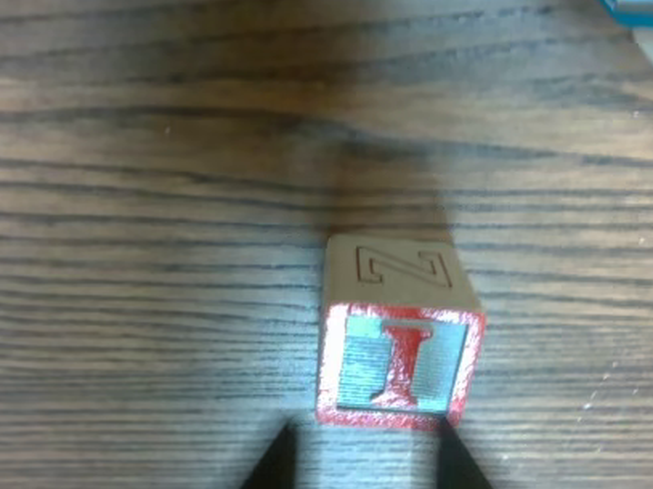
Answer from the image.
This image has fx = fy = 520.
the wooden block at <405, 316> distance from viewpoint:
9 cm
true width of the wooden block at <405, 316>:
3 cm
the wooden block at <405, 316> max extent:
4 cm
